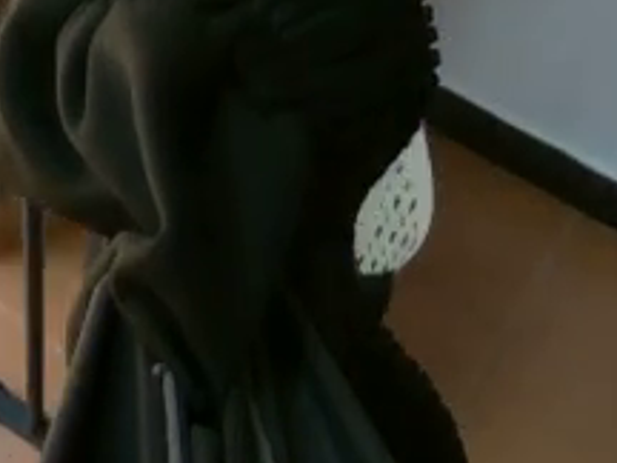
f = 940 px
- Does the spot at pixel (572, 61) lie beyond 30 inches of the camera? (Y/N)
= Y.
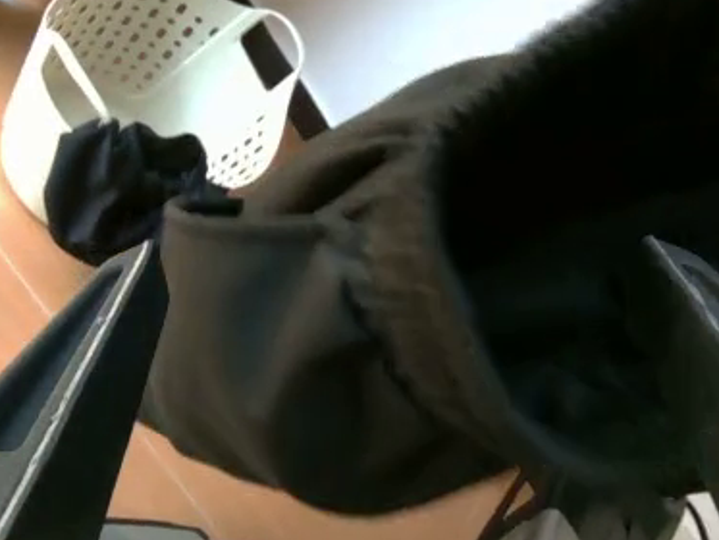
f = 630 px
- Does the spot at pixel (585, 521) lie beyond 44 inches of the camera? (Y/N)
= N.
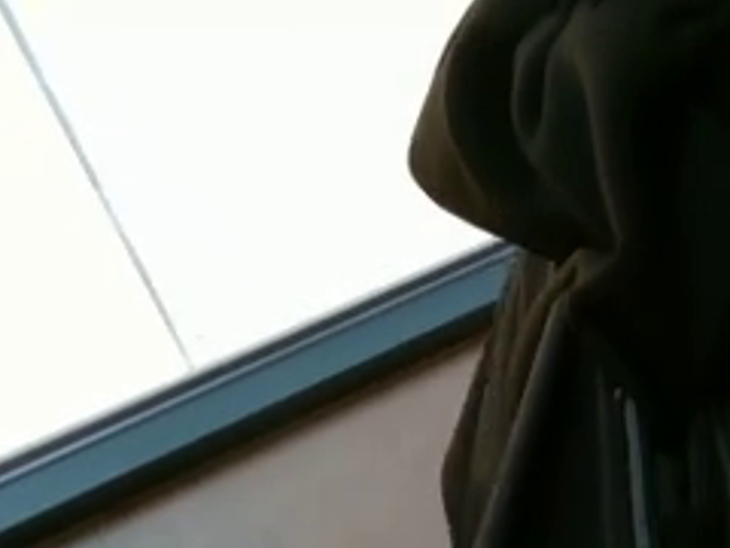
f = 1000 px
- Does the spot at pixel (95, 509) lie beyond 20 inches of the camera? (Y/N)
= Y.
